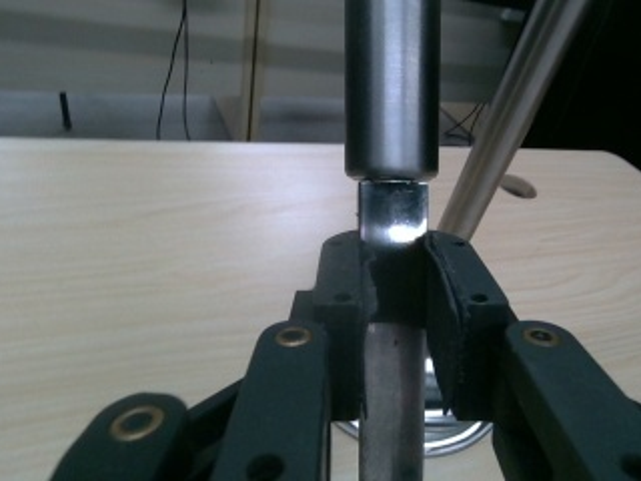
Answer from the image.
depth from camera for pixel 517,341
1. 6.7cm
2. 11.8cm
1
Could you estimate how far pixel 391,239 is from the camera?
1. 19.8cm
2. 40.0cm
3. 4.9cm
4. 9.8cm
4
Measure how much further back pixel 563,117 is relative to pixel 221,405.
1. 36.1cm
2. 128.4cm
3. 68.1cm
2
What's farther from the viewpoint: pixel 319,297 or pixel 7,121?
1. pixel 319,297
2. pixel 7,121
2
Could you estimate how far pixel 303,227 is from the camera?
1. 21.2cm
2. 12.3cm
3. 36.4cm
3
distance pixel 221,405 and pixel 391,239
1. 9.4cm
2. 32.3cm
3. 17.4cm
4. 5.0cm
4
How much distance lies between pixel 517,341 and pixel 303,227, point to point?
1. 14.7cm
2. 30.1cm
2
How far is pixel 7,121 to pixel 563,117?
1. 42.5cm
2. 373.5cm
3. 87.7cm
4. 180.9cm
4
